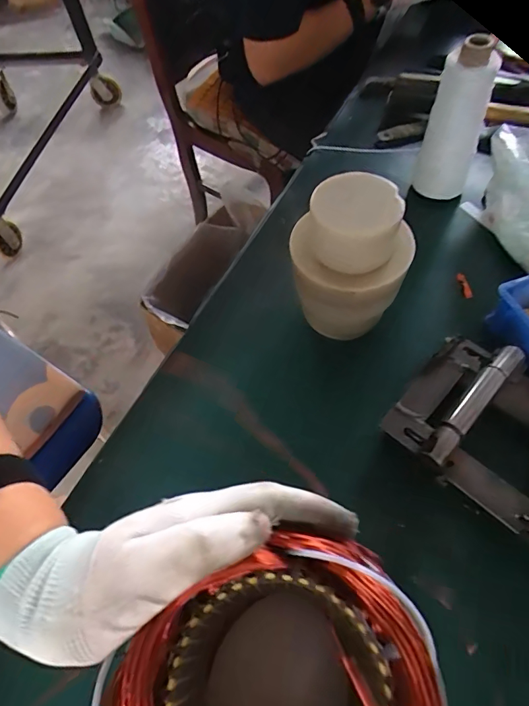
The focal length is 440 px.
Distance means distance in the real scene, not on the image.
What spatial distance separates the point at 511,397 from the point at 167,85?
1.148 meters

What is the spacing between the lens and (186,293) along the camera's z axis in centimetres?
107.3

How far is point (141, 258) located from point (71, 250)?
0.318 meters

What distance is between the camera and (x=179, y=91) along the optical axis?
3.910 feet

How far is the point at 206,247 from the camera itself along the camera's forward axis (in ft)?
3.291

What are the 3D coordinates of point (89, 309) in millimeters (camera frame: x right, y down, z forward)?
(-593, -146, 1485)

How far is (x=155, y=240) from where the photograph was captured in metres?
1.545

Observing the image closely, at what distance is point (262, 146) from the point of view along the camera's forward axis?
1.033m

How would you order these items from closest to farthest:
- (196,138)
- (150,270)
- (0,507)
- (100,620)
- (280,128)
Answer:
(100,620)
(0,507)
(280,128)
(196,138)
(150,270)

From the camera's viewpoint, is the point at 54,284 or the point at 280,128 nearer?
the point at 280,128

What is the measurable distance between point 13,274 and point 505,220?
1.499 m

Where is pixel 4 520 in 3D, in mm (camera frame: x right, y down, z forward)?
(-130, 84, 220)

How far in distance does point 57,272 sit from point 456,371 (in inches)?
57.57

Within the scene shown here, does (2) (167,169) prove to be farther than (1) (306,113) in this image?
Yes

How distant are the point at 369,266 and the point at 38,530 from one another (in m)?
0.315

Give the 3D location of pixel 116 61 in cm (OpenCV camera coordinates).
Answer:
(-73.6, -145.0, 217.7)

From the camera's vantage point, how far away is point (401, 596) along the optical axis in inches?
7.83

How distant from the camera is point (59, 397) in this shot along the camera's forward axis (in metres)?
0.826

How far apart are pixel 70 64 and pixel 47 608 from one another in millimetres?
2343

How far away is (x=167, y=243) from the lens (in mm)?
1508

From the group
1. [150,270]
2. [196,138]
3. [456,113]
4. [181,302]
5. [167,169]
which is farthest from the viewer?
[167,169]

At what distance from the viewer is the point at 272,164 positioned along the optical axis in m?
1.056

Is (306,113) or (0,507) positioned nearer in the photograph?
(0,507)
